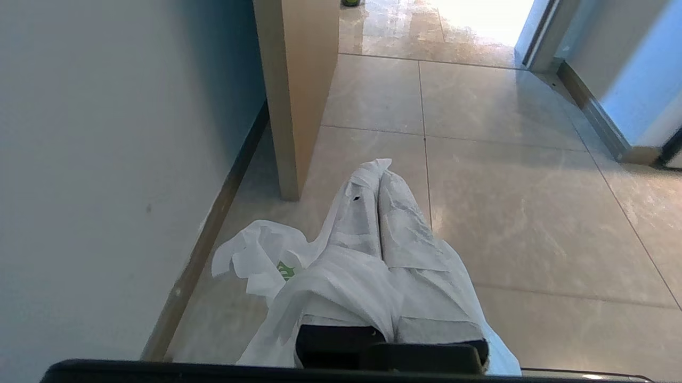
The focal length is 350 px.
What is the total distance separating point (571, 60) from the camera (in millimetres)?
1579

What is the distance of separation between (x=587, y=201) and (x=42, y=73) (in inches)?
53.17

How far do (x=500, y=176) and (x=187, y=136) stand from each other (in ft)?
3.168

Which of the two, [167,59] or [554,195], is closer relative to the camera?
[167,59]

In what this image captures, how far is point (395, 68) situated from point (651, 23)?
0.928 m

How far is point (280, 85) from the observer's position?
2.505ft

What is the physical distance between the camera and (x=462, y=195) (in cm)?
109.2

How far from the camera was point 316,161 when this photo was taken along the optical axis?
1178 mm

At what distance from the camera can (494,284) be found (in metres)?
0.883

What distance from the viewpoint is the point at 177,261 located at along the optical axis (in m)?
0.788

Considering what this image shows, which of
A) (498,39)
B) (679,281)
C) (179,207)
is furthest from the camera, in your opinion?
(498,39)

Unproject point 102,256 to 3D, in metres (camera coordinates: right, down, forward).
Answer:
(-0.379, 0.096, 0.547)

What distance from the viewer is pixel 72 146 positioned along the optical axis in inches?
18.45

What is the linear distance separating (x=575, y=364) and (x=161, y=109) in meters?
1.024

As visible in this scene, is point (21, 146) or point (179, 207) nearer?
point (21, 146)

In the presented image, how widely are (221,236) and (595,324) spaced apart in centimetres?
97.1

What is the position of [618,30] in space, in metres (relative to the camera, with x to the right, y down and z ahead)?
(1.066, -0.639, 1.306)

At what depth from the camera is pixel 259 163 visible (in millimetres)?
1158

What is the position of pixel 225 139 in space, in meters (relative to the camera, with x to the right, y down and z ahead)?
(-0.327, -0.164, 0.983)

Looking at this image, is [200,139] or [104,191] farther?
[200,139]

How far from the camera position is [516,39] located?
1.929 m

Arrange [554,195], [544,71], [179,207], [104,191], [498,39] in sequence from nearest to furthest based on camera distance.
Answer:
[104,191] → [179,207] → [554,195] → [544,71] → [498,39]

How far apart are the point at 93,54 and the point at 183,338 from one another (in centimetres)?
59.1
